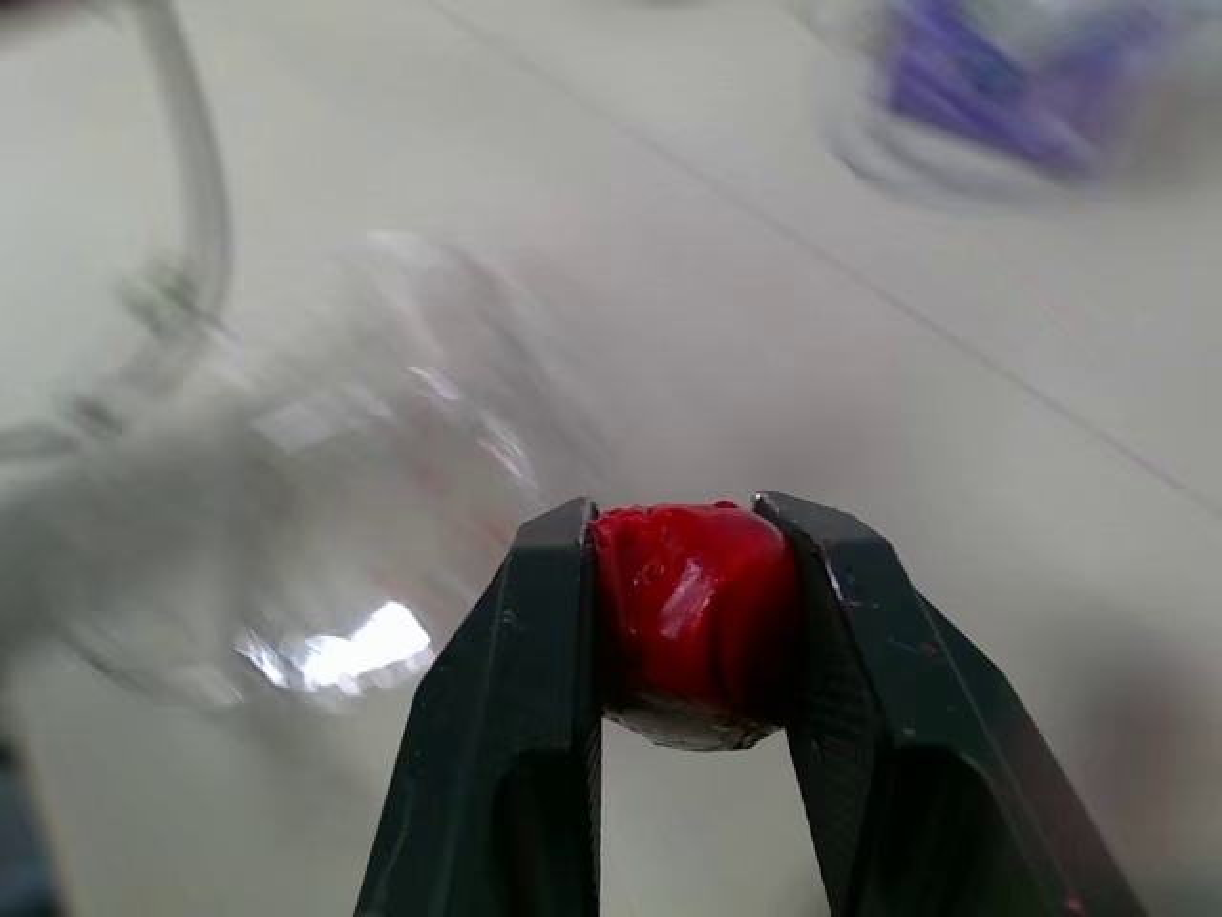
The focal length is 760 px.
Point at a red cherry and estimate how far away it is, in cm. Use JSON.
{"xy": [692, 616], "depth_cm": 7.2}
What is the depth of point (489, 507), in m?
0.30
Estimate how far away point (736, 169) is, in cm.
39.4
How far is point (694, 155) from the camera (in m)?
0.40
